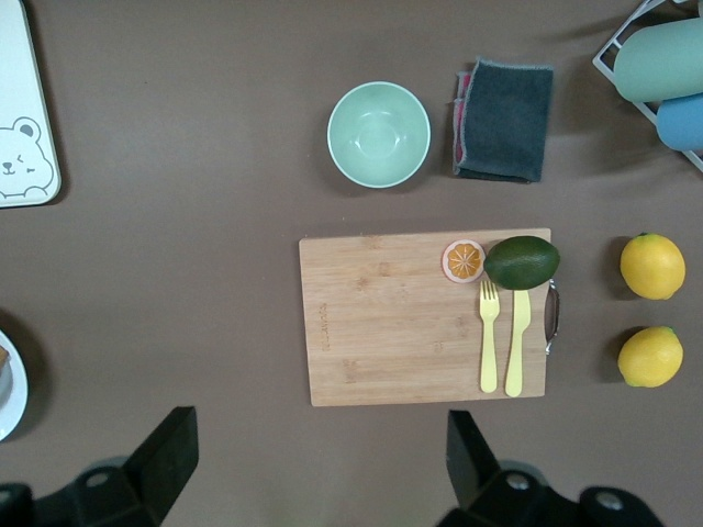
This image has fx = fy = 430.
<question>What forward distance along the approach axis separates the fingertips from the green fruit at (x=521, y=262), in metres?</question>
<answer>Approximately 0.337m.</answer>
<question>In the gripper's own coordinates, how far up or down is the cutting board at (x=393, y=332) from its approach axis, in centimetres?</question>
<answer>Down: 7.8cm.</answer>
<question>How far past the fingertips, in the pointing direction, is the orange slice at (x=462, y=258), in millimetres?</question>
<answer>Approximately 392mm.</answer>
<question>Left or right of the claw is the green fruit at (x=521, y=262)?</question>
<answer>Right.</answer>
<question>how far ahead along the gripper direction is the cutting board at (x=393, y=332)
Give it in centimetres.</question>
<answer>Approximately 40.6cm.</answer>
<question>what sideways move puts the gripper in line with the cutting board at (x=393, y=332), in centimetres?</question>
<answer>Right: 6.8cm.</answer>
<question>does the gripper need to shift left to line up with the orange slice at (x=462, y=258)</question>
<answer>No.</answer>
